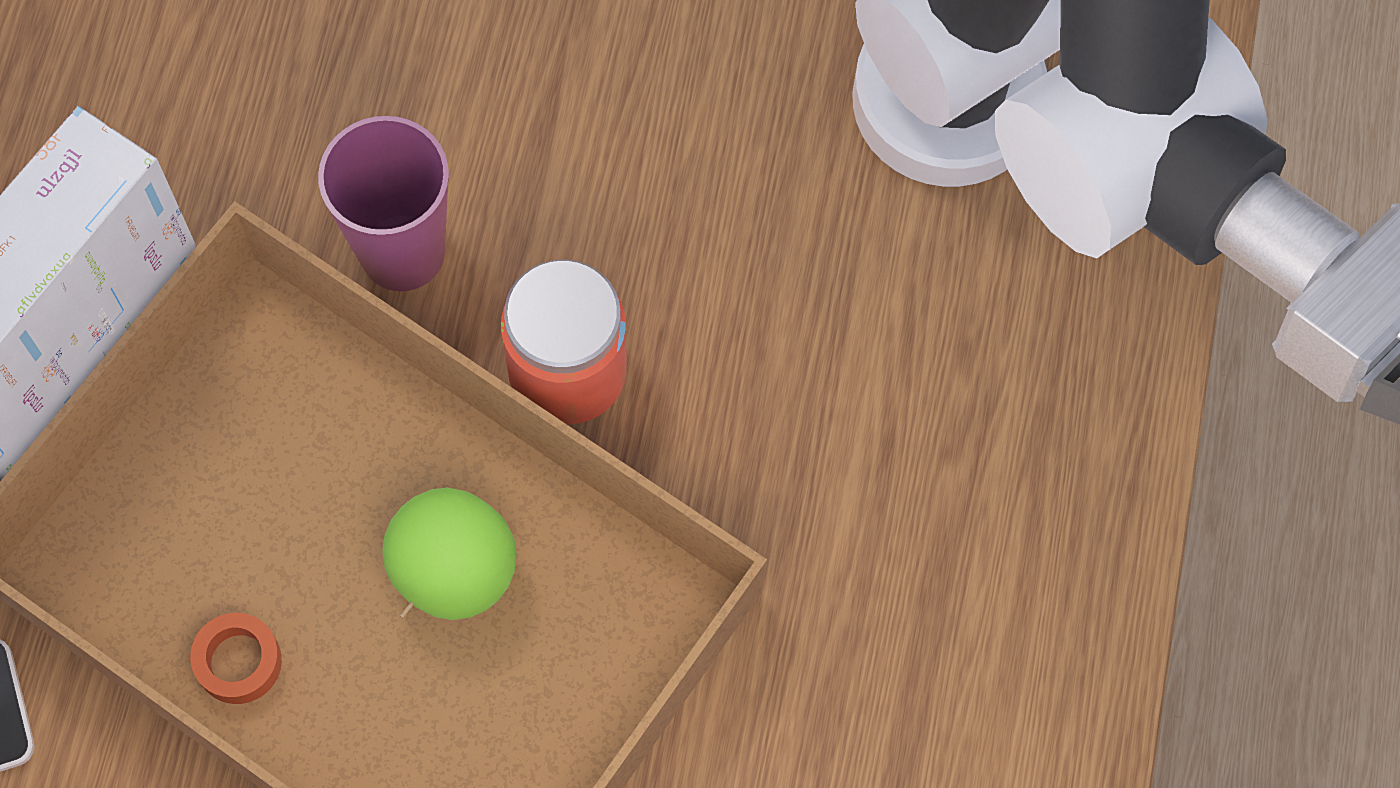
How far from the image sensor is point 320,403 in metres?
1.461

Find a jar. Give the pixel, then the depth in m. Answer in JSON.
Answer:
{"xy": [565, 339], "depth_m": 1.373}

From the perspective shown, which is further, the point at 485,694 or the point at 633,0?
the point at 633,0

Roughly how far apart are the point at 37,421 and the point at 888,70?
0.537 meters

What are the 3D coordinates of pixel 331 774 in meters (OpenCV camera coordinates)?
(-0.211, 0.218, 1.387)

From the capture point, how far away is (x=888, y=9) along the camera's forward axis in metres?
1.396

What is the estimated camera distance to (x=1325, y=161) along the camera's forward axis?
90.26 inches

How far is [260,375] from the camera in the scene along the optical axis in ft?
4.812

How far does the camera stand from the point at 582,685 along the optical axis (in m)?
1.407

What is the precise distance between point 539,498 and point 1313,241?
0.504m

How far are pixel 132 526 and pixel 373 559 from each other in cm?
14.5

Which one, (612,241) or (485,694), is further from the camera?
(612,241)

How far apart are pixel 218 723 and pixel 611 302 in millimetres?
332

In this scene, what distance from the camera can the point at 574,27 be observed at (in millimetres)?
1553

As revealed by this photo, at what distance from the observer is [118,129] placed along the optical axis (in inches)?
59.93

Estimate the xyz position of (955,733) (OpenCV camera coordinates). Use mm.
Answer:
(148, 197, 1405)

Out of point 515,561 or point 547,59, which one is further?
point 547,59

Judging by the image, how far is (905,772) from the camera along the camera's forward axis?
55.01 inches
